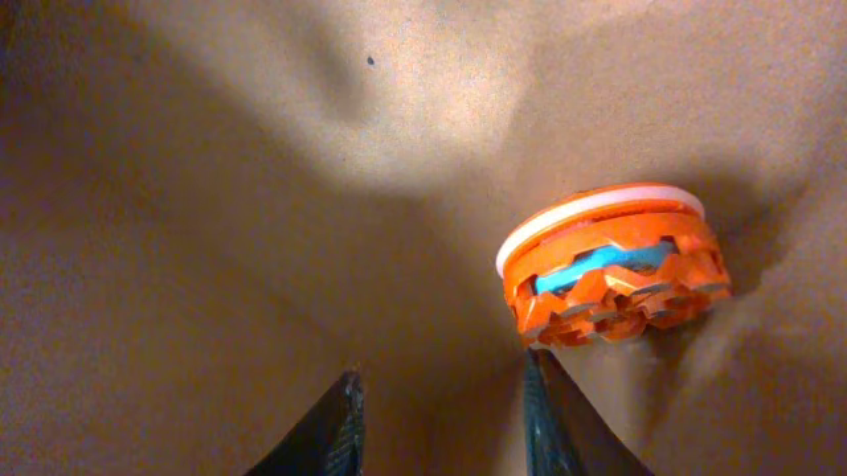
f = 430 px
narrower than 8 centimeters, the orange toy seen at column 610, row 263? Yes
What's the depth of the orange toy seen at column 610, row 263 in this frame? Roughly 9.6 centimeters
